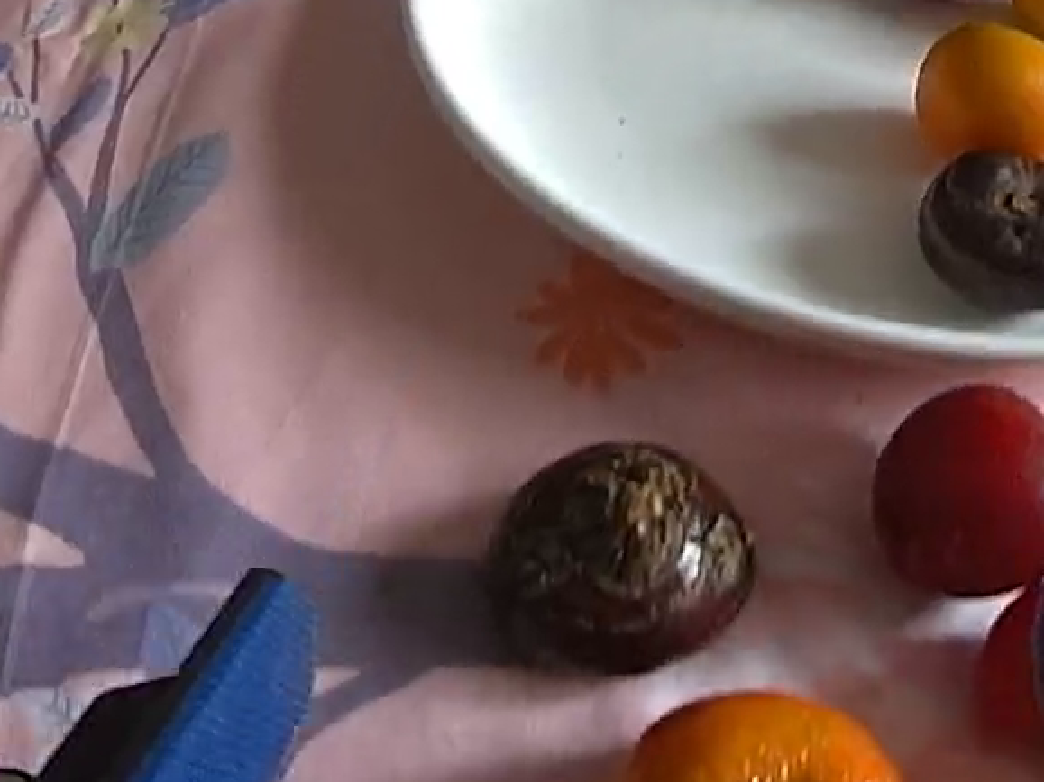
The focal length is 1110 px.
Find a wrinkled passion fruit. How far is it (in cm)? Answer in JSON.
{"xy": [624, 559], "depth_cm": 17.3}
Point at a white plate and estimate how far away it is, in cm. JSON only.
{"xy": [714, 128], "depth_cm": 26.9}
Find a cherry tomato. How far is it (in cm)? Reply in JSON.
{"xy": [994, 87], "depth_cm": 24.0}
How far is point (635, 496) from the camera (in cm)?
17.3
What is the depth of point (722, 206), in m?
0.25
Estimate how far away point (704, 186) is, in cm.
25.5
